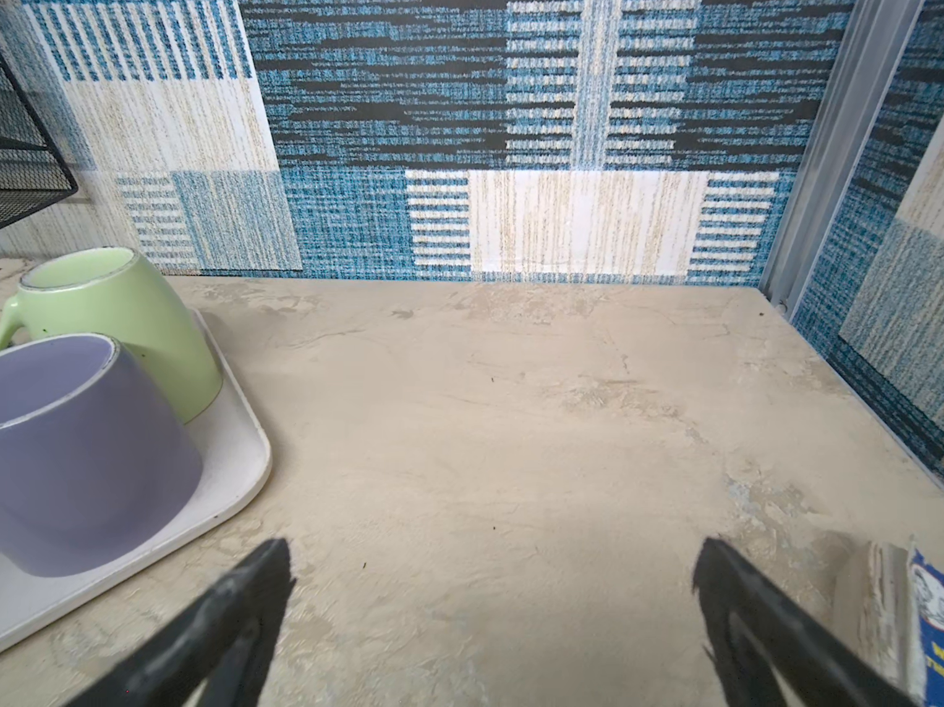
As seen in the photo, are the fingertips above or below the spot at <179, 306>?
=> below
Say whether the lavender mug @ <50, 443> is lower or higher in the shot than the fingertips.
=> higher
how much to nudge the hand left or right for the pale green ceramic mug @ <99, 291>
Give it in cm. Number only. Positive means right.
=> -23.3
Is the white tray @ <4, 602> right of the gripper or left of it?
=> left
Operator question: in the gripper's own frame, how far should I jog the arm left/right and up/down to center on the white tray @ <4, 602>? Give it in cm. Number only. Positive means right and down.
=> -23.8, 11.1
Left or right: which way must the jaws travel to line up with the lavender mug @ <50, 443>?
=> left
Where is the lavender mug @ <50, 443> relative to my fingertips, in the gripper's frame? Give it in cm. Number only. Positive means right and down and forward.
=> -19.4, 3.3, 7.7
